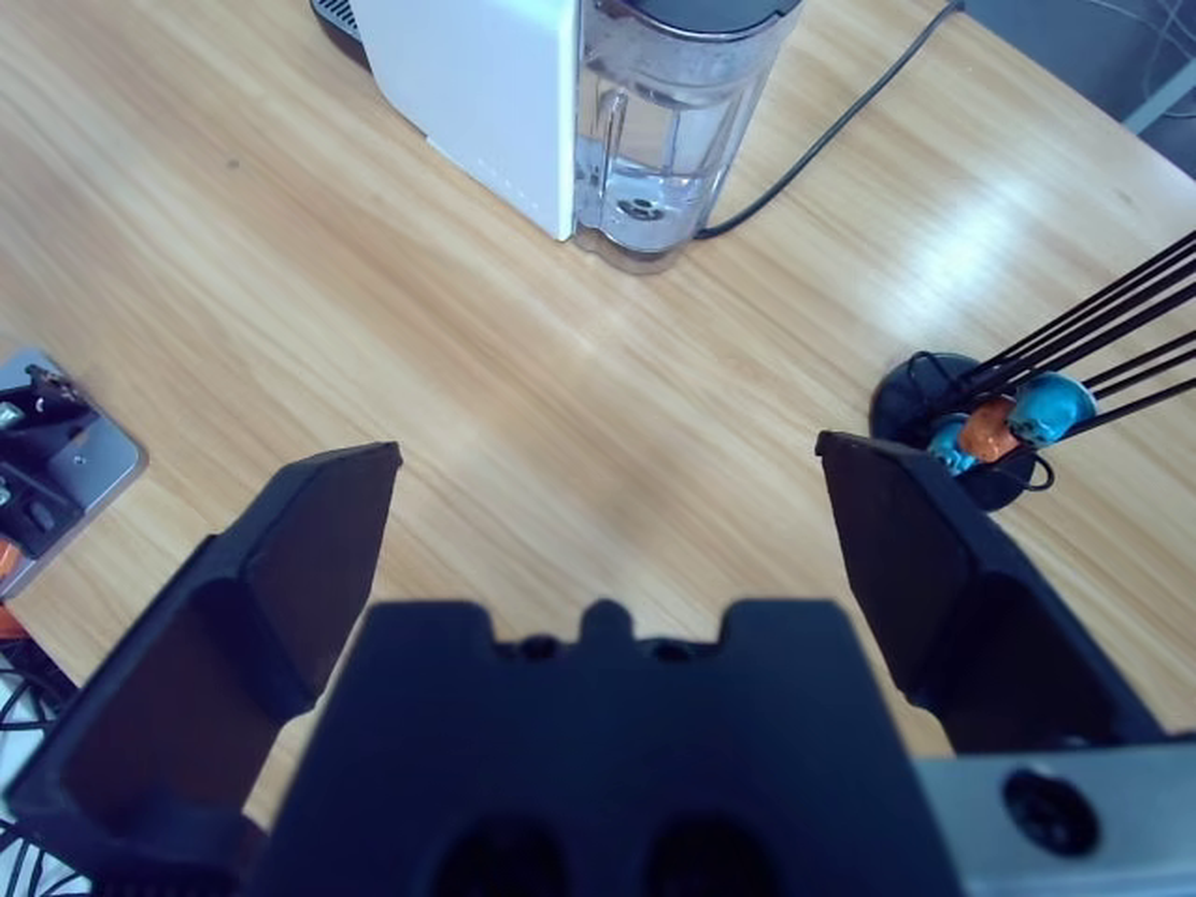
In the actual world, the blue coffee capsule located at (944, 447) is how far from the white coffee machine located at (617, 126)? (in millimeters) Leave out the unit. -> 251
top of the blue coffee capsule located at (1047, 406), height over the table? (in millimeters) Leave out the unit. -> 111
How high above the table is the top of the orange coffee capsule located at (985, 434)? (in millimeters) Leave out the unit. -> 77
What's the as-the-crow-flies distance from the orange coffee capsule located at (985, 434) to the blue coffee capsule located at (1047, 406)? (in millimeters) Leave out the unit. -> 35
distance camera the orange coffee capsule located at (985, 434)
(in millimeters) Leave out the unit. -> 296
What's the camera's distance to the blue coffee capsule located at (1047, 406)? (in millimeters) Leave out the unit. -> 264
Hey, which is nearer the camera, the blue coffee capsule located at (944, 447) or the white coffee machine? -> white coffee machine
